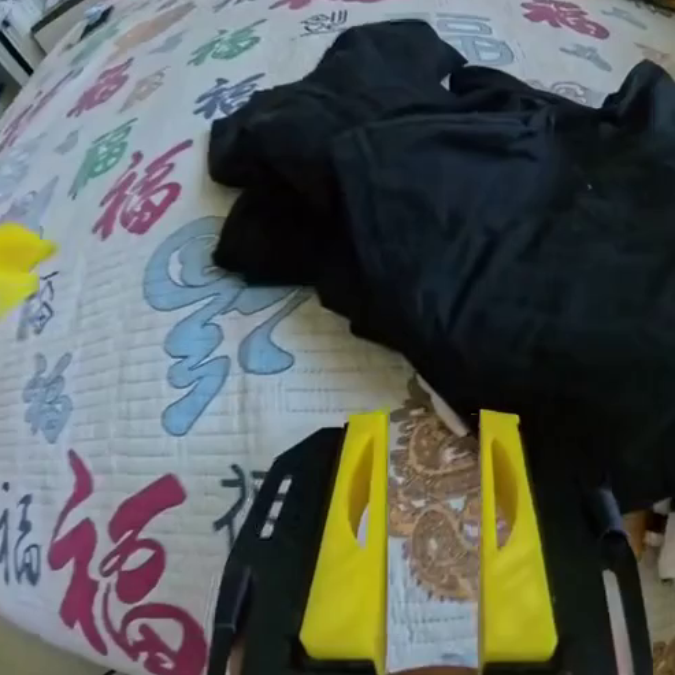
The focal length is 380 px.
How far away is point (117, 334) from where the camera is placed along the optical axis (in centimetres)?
35.7

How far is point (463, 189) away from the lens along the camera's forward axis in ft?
0.783

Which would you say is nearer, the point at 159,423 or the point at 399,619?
the point at 399,619

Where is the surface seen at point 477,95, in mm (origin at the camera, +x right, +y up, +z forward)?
(117, 241, 327)

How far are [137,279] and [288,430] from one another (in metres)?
0.225

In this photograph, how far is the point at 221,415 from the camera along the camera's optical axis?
0.990ft

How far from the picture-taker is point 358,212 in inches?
9.82

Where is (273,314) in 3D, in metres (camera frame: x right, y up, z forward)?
(-0.053, 0.020, 0.323)

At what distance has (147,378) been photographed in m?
0.331

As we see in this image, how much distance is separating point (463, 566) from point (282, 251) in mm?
274

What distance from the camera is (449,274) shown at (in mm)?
226

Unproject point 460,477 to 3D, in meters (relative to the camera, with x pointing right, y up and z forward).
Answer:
(0.085, -0.097, 0.248)

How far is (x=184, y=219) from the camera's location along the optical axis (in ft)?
1.260

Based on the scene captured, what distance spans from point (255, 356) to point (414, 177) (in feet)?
0.581

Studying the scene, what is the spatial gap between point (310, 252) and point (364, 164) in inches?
3.16

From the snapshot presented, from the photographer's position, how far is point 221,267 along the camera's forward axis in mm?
349

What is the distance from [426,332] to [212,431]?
18.5 cm

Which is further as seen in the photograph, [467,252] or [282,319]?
[282,319]

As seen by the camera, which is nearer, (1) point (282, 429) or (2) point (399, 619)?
(2) point (399, 619)

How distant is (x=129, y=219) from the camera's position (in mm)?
409

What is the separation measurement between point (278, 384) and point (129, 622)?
0.867 feet
